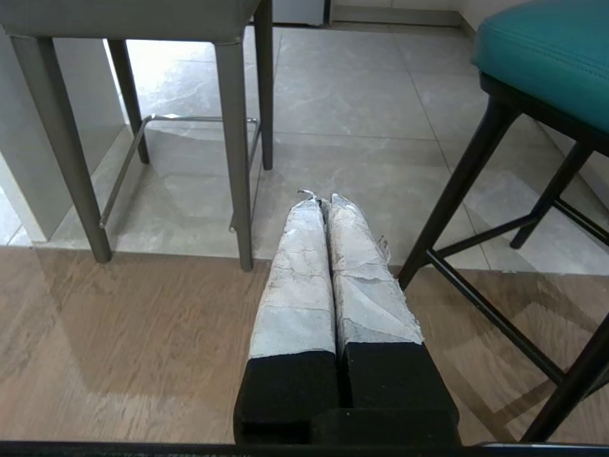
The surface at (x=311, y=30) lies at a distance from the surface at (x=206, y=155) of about 128.6 centimeters.
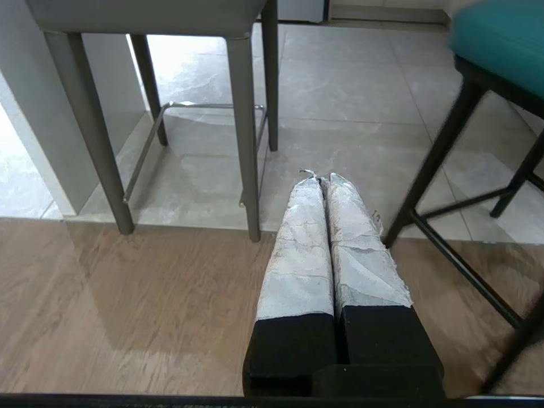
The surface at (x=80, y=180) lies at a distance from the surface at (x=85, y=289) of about 34.2 centimeters.
